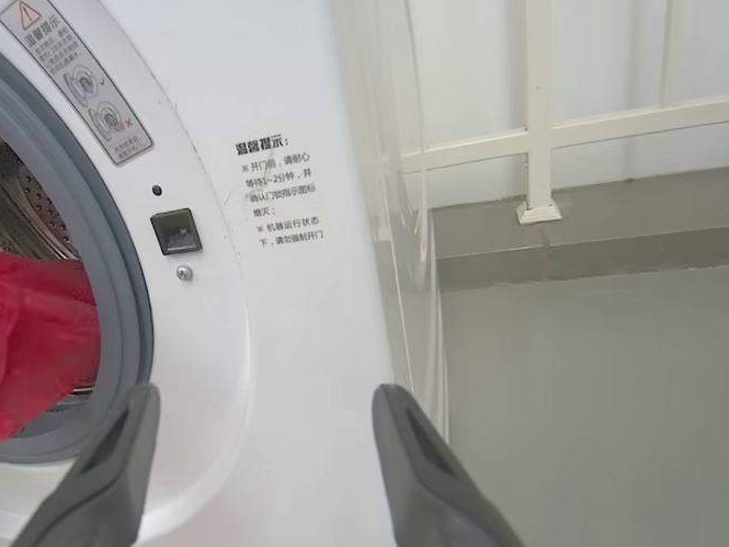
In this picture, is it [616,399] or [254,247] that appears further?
[616,399]

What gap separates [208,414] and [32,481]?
0.201m

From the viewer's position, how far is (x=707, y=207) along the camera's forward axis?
39.25 inches

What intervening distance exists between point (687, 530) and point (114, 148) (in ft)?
2.081

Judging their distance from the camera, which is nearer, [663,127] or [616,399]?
[616,399]

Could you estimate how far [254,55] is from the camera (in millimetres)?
199

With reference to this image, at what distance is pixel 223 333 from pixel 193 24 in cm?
15.3

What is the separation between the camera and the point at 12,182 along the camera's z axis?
1.990ft

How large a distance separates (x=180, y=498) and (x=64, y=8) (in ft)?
0.994

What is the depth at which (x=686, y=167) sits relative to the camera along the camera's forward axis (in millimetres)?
1082

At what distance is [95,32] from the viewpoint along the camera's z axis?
0.213m

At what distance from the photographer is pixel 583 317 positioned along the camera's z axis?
0.911 meters

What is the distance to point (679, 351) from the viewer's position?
814mm

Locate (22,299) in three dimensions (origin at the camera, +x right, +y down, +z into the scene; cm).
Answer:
(-18.0, 1.3, 25.3)

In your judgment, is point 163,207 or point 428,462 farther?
point 163,207

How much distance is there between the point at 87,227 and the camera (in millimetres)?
255

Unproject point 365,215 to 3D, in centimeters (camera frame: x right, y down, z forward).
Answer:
(0.0, -2.3, 22.7)

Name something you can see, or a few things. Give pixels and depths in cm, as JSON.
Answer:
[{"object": "white railing", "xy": [642, 116], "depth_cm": 96.6}]
